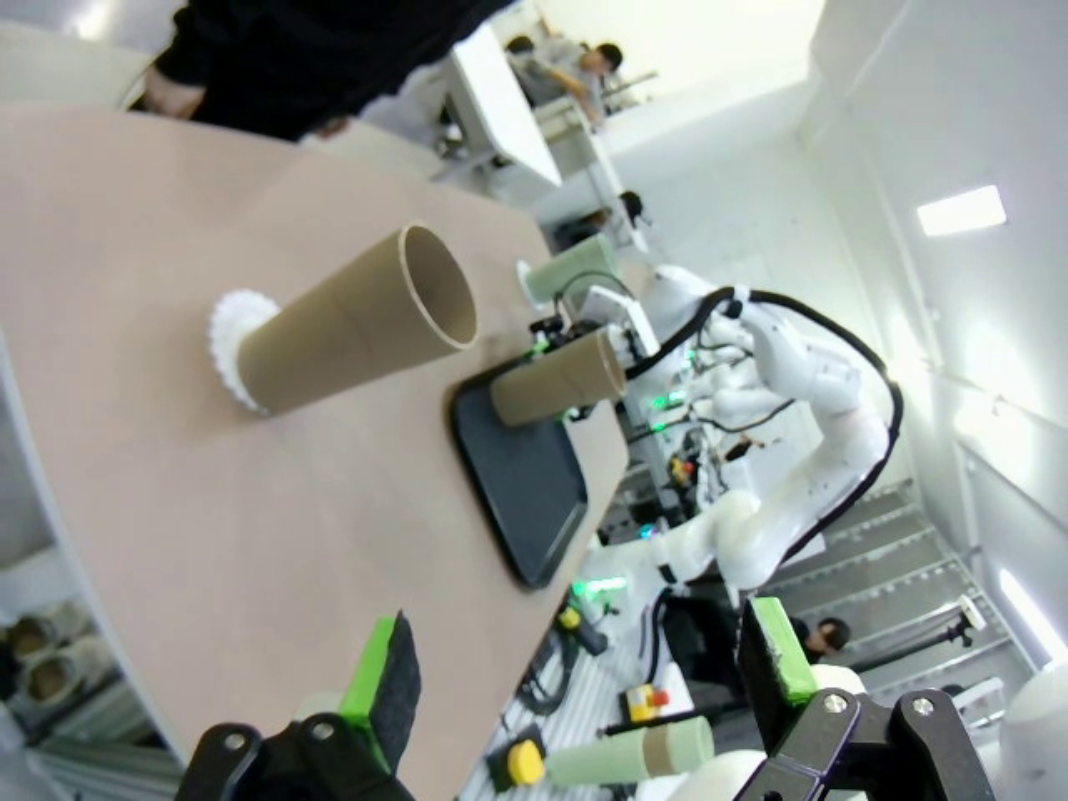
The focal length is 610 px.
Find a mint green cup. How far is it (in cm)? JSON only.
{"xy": [594, 254], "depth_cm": 100.7}
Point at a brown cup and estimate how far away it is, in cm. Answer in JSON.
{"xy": [394, 309], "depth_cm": 33.7}
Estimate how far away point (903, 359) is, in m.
4.49
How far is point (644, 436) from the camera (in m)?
2.51
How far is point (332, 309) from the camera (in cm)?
35.3
